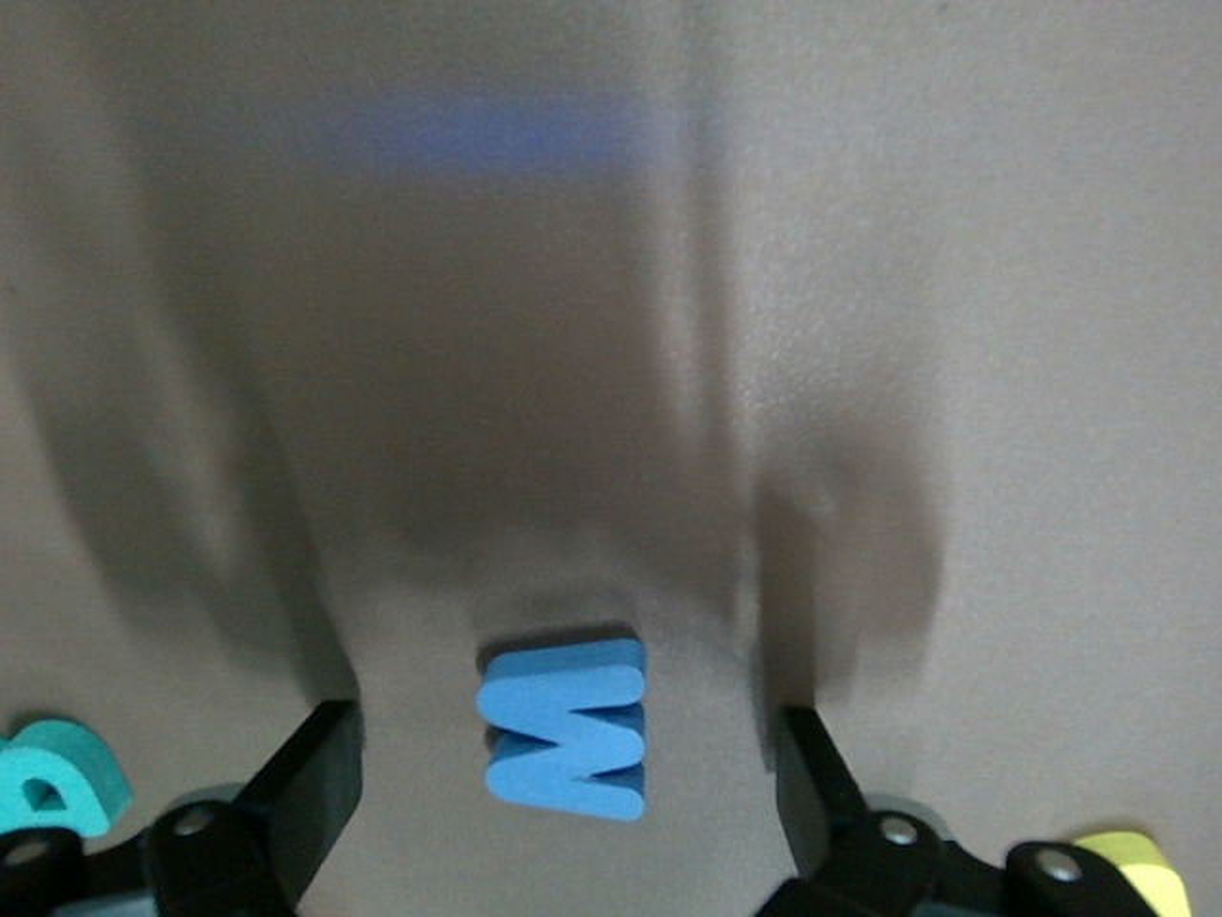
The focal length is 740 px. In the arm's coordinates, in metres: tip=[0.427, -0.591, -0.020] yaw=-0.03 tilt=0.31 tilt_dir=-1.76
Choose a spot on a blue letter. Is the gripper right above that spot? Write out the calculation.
Blue letter: at (562, 728)
Where the gripper would land: (570, 746)
Error right in the picture ≈ 0.001 m
Error up in the picture ≈ 0.021 m
Picture right, in the arm's axes = (cos(yaw), sin(yaw)) = (cos(-0.03), sin(-0.03)) = (1.000, -0.030)
Picture up, in the arm's axes = (-sin(yaw), cos(yaw)) = (0.030, 1.000)
Move = error right × picture right + error up × picture up = 0.001 × (1.000, -0.030) + 0.021 × (0.030, 1.000) = (0.002, 0.021) m
Goal = tip + move = (0.427, -0.591) + (0.002, 0.021) = (0.429, -0.570) m
Length of the move = √(0.002² + 0.021²) = 0.021 m
Lined up (within 0.02 m)? 0.021 ≥ 0.02, so no
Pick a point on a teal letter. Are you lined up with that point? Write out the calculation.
Teal letter: at (46, 772)
Where the gripper would land: (570, 746)
Error right in the picture ≈ -0.106 m
Error up in the picture ≈ 0.006 m (as if seen from straight overhead; perspective puts the point's pixel below the landing spot)
Picture right, in the arm's axes = (cos(yaw), sin(yaw)) = (cos(-0.03), sin(-0.03)) = (1.000, -0.030)
Picture up, in the arm's axes = (-sin(yaw), cos(yaw)) = (0.030, 1.000)
Move = error right × picture right + error up × picture up = -0.106 × (1.000, -0.030) + 0.006 × (0.030, 1.000) = (-0.106, 0.009) m
Goal = tip + move = (0.427, -0.591) + (-0.106, 0.009) = (0.321, -0.582) m
Length of the move = √((-0.106)² + 0.009²) = 0.106 m
Lined up (within 0.02 m)? 0.106 ≥ 0.02, so no
